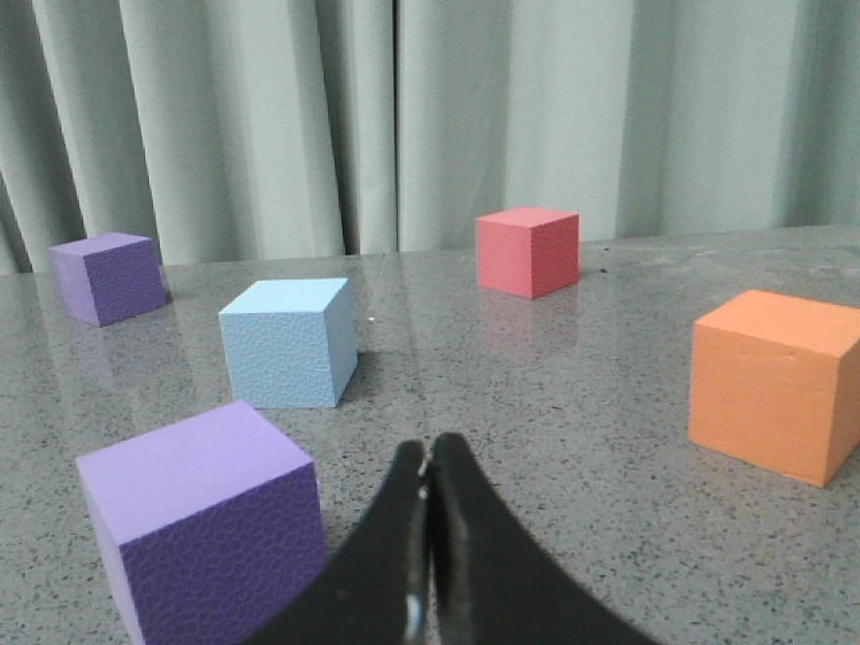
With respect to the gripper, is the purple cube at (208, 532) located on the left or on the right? Should be left.
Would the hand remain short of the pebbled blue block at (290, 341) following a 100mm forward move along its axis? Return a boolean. True
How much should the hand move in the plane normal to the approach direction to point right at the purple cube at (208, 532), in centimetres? To line the gripper up with the purple cube at (208, 532) in its own frame, it should move 6.8cm to the left and 6.2cm down.
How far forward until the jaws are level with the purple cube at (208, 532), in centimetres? That'd be 6.4cm.
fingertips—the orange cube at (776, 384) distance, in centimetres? The fingertips are 22.0cm from the orange cube at (776, 384).
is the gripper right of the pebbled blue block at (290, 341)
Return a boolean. True
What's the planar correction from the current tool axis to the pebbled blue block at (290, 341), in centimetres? To line the gripper up with the pebbled blue block at (290, 341) in its own frame, it should move 8.0cm to the left and 7.7cm down.
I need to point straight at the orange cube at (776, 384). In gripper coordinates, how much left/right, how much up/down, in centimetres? To center the orange cube at (776, 384) on the tool axis, the gripper moves 14.4cm to the right and 5.9cm down.
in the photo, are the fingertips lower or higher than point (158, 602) In the photo, the fingertips appear higher than point (158, 602).
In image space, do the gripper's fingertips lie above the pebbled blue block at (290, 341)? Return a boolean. False.
